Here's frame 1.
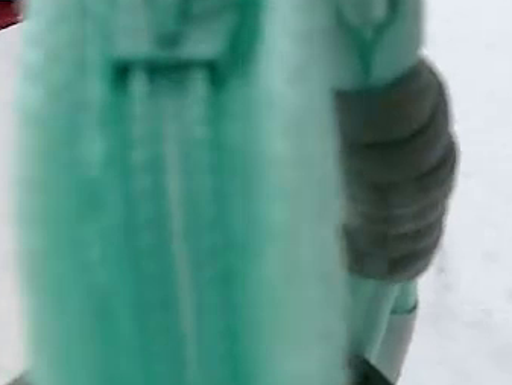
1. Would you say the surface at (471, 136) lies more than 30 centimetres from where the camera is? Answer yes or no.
Yes.
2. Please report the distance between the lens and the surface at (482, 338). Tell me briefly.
It's roughly 28.2 centimetres from the lens.
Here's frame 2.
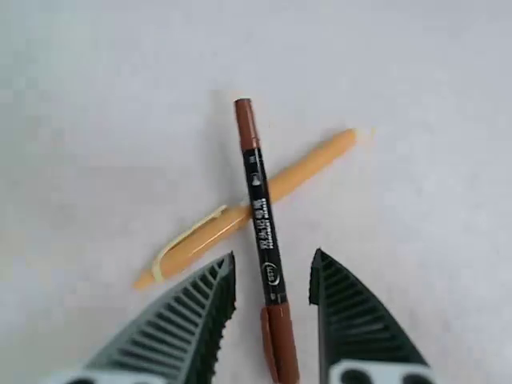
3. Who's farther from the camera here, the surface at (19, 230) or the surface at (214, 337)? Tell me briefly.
The surface at (19, 230) is the more distant one.
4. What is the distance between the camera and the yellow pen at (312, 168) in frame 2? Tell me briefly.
The depth is 20.1 centimetres.
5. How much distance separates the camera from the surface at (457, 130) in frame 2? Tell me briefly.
That's 22.8 centimetres.
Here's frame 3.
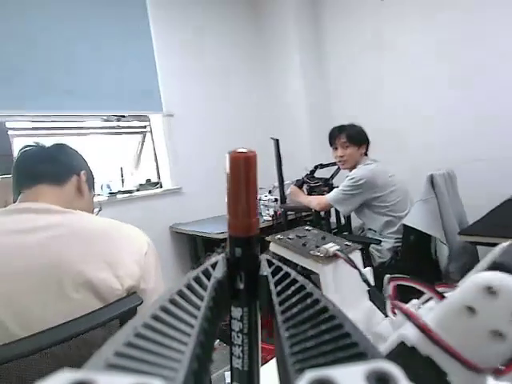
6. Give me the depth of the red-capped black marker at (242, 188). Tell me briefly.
Maybe 11.9 centimetres.
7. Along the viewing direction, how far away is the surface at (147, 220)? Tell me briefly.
Around 236.1 centimetres.
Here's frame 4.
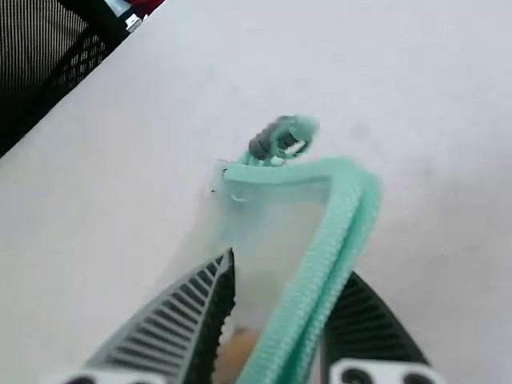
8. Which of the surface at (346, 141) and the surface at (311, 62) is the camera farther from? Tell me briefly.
That would be the surface at (311, 62).
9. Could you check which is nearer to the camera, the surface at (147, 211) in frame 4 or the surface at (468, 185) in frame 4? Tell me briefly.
The surface at (468, 185) in frame 4 is nearer.
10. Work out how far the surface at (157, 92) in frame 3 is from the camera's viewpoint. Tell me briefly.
Looks like 235.8 centimetres.
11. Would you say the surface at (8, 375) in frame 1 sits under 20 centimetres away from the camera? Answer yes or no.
No.
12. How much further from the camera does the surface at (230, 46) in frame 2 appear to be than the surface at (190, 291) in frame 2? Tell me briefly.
Depth difference is 10.5 centimetres.
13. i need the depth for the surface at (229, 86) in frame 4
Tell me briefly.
Its depth is about 27.0 centimetres.
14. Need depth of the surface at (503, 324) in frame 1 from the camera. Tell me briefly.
It's 28.7 centimetres away.
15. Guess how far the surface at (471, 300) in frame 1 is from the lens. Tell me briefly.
The depth is 29.6 centimetres.
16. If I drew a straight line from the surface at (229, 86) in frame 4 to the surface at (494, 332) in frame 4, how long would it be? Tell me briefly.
Somewhere around 21.8 centimetres.
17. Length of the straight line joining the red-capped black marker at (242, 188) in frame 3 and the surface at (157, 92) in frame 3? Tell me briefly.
Close to 241.9 centimetres.
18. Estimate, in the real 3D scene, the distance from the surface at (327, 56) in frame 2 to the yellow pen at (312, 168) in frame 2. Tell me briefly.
Roughly 7.3 centimetres.
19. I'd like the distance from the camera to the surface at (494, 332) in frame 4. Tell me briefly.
Looks like 15.6 centimetres.
